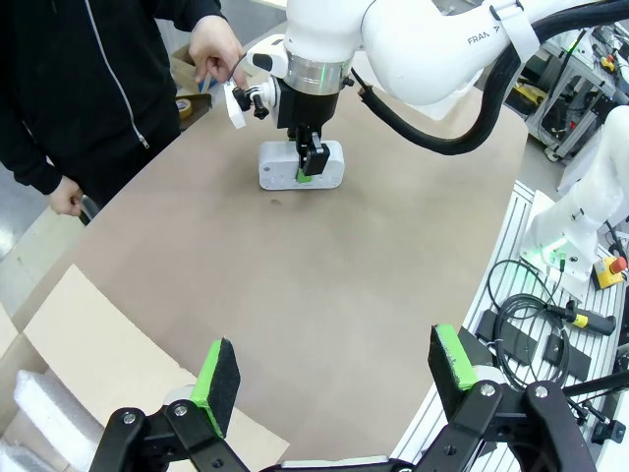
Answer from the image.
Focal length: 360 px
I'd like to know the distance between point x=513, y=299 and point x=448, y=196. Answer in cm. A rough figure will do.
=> 29 cm
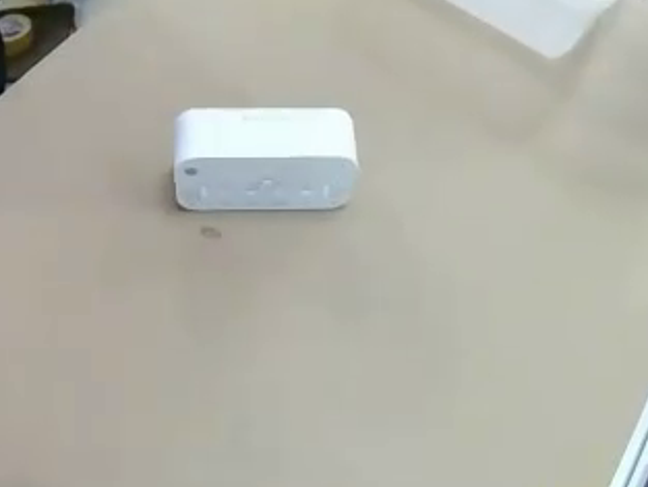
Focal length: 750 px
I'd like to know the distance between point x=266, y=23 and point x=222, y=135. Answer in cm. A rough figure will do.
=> 22 cm
